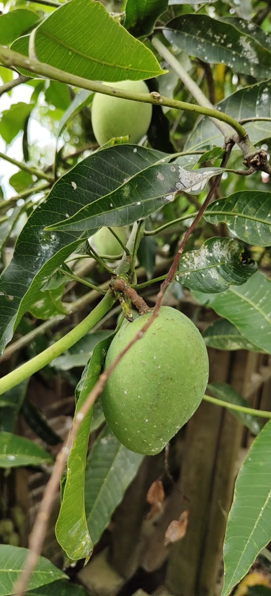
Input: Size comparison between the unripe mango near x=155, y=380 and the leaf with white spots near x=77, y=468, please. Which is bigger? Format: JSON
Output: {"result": "leaf with white spots"}
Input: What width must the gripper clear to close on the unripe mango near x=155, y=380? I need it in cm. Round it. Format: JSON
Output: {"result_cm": 7}
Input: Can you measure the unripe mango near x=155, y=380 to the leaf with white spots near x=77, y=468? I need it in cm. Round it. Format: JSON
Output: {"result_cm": 8}
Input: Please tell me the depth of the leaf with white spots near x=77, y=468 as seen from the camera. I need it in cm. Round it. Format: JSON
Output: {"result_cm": 30}
